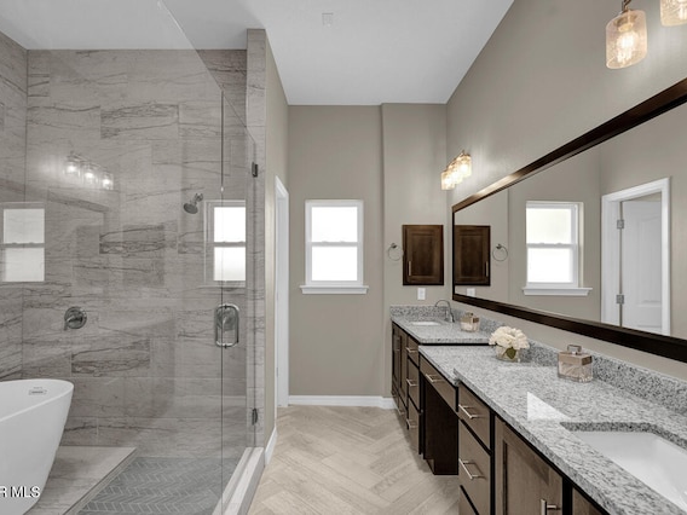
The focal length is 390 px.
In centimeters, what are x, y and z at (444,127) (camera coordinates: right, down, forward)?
(101, -130, 396)

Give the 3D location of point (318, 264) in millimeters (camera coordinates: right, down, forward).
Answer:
(-256, 68, 4049)

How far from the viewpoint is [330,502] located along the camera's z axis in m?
2.32

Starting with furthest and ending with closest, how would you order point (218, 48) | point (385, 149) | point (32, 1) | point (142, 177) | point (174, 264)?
point (385, 149) → point (218, 48) → point (174, 264) → point (142, 177) → point (32, 1)

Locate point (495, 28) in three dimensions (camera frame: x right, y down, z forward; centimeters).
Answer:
(106, -160, 275)

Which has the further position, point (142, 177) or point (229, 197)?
point (229, 197)

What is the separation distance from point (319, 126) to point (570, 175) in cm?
266

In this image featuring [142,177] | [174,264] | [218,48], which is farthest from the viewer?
[218,48]

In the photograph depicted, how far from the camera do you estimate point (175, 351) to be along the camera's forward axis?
164 cm

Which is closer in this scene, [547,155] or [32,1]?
[32,1]

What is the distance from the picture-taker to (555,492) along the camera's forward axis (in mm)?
1013

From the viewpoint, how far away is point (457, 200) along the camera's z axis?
364 cm

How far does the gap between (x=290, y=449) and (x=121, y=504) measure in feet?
6.38

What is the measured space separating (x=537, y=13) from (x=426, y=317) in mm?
2531

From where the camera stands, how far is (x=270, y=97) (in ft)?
9.62

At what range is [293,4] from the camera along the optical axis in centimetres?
246

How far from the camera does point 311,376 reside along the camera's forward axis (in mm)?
3953

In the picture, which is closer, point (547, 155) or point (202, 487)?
point (202, 487)

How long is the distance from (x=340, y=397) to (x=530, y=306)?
7.55ft

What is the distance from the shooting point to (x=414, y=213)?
153 inches

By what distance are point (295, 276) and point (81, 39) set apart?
3.02 m

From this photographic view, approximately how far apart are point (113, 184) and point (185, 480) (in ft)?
4.03

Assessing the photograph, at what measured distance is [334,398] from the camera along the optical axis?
3939 mm
